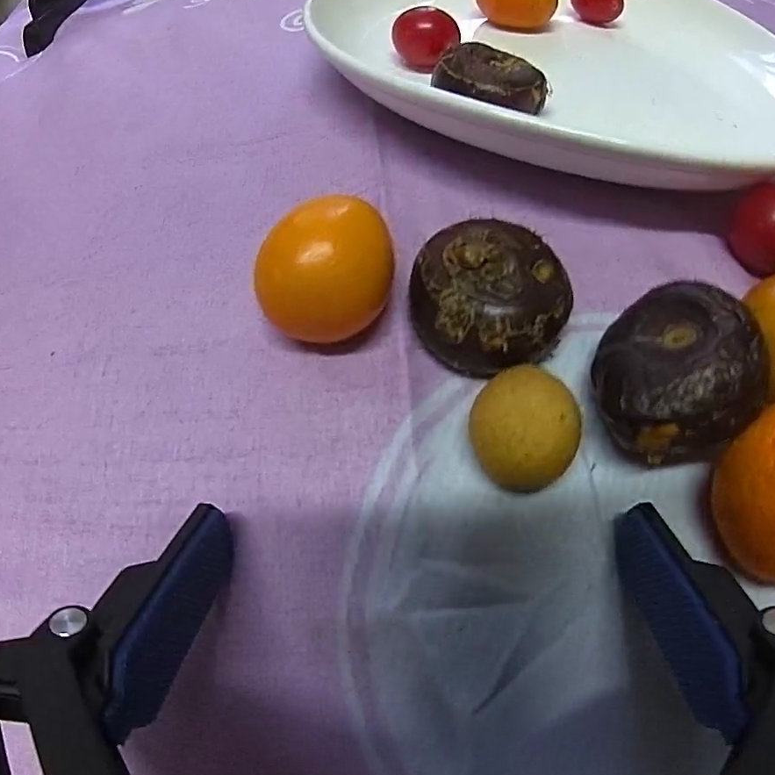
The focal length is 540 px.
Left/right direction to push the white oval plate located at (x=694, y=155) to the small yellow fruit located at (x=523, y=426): left.
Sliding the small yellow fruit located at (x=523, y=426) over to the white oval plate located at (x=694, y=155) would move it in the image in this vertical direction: up.
